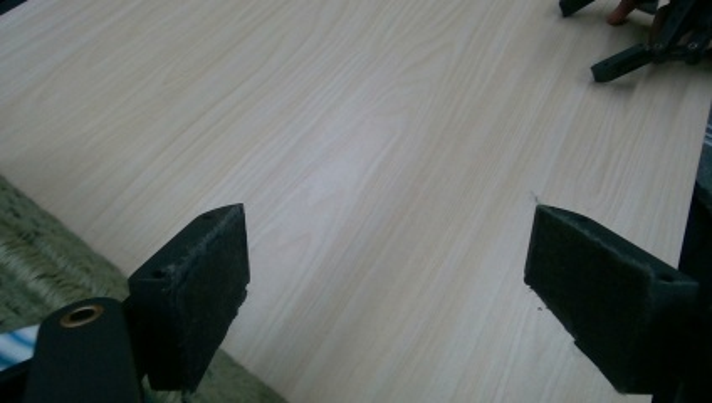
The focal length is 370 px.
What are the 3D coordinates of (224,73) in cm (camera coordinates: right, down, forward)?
(-11.6, -11.4, 32.0)

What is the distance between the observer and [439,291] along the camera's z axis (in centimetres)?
24.4

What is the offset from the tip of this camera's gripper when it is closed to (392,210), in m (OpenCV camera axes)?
(0.017, -0.001, 0.156)

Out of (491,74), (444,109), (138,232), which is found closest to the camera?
(138,232)

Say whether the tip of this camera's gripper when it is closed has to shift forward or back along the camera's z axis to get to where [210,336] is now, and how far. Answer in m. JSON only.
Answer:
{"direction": "back", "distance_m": 0.038}

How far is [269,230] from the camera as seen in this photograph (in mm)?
256

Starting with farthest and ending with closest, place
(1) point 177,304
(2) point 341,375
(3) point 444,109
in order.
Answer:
(3) point 444,109, (2) point 341,375, (1) point 177,304

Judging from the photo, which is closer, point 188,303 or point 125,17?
point 188,303

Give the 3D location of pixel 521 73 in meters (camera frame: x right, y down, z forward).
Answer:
(0.156, -0.122, 0.343)

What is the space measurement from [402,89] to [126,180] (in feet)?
0.764

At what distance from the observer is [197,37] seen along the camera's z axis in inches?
13.35

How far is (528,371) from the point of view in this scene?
0.739 ft

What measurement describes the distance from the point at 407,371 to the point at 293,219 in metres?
0.125

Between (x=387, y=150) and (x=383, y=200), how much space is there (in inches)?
1.80

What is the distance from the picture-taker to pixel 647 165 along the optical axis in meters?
0.302

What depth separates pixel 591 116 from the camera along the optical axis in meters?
0.323

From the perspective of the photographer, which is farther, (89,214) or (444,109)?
(444,109)

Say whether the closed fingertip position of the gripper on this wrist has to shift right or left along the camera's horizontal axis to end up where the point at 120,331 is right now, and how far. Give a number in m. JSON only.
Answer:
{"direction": "left", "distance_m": 0.047}

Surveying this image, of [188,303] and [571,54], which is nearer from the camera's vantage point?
[188,303]

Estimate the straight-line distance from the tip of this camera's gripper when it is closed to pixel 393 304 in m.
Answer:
0.140

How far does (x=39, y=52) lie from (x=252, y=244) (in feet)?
0.896

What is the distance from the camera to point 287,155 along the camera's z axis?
285 millimetres

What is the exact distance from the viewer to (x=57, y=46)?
1.067 feet

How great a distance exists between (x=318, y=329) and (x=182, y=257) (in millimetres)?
175

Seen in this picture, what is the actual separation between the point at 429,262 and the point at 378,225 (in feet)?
0.143

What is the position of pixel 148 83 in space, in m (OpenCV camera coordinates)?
(-0.178, -0.102, 0.311)

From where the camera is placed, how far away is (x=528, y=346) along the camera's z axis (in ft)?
0.760
